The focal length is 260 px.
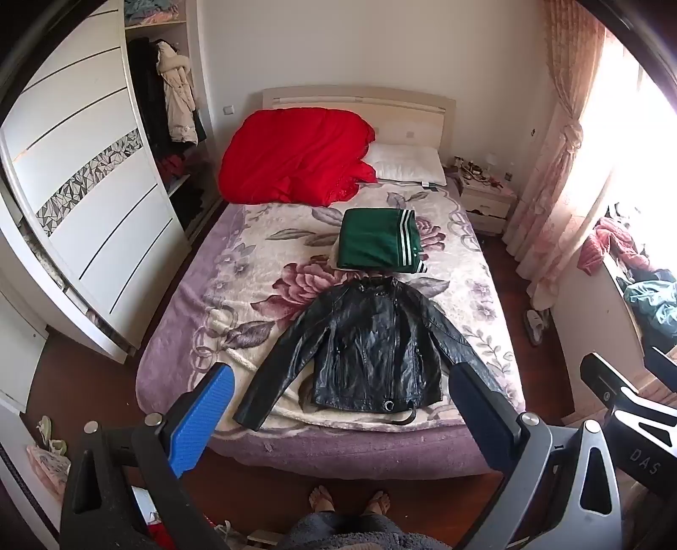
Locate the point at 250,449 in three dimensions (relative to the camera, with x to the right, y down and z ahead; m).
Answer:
(-0.272, 0.489, 0.632)

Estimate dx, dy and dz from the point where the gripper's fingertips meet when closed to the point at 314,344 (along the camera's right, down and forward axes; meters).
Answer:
(-0.083, 0.146, 0.661)

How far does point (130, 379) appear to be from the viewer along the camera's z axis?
3.551 ft

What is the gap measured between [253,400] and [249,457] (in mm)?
211

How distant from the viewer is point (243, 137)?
4.195ft

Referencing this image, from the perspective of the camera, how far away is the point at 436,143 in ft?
5.325

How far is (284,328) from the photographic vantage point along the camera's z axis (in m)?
0.848

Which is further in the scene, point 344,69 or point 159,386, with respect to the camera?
point 344,69

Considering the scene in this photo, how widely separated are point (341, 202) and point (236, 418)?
1.116 metres

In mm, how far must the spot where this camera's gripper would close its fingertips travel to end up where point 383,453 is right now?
669

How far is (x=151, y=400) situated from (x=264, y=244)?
794 mm

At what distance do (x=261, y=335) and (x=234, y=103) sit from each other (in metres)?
1.800

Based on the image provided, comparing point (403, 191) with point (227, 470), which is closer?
point (227, 470)

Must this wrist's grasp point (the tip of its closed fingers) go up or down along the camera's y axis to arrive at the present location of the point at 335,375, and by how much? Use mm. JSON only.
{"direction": "down", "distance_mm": 231}

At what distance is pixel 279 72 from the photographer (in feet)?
4.318

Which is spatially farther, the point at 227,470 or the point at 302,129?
the point at 302,129

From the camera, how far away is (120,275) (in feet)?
3.402

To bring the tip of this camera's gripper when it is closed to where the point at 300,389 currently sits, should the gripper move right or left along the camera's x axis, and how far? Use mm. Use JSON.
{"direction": "left", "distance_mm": 119}

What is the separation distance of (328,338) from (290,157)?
0.999 metres

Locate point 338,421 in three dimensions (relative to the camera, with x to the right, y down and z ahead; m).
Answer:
(-0.007, 0.379, 0.660)

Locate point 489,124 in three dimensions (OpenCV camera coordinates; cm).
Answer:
(115.7, -126.0, 145.9)

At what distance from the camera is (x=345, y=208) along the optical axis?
4.213ft

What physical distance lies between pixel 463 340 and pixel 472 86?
69.59 inches

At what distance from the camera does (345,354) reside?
791mm

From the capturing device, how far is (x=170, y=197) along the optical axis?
1.486 meters
